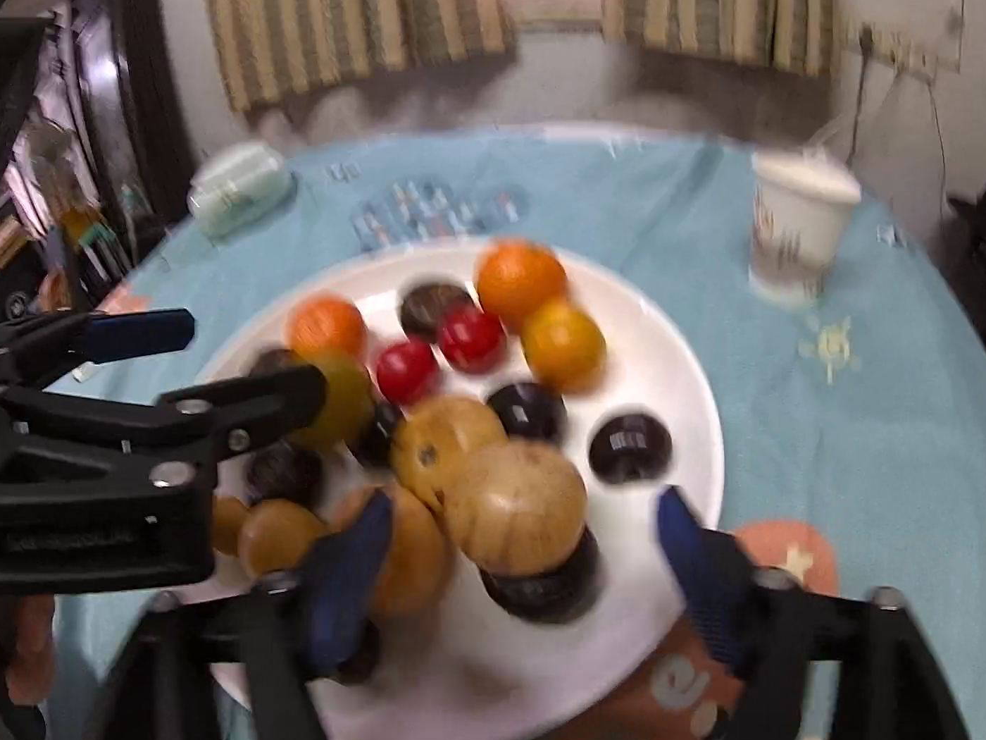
Suppose two copies of the white paper cup slid sideways at the same speed in opposite directions. Which way, left or right, is the one that exits the photo last going?
Left.
If a grayscale depth render shows close things white and distant things black, which would be whiter, the white paper cup or the tan speckled fruit located at <515, 516>?
The tan speckled fruit.
To wedge a folded napkin into the gap between the tan speckled fruit located at <515, 516> and the white paper cup, which side of the tan speckled fruit located at <515, 516> should it go against, from the camera's view: right or left?
Right.
